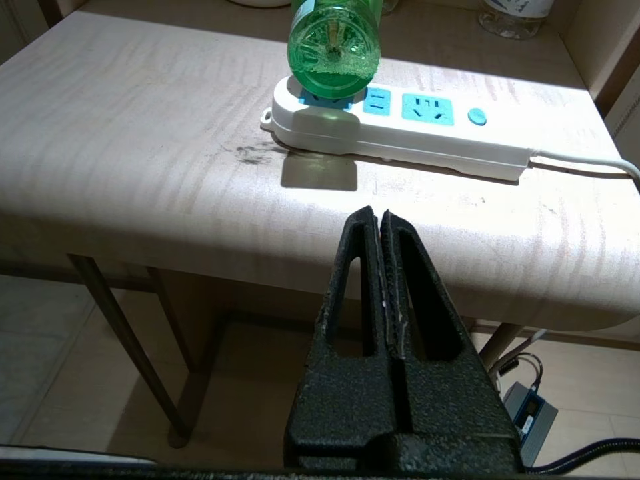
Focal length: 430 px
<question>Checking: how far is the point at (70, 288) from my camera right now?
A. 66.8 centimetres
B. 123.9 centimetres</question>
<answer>B</answer>
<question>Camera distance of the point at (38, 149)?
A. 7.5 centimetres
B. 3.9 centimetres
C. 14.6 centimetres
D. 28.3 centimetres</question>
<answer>D</answer>
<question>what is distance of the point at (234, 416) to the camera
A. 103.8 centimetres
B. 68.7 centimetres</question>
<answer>A</answer>
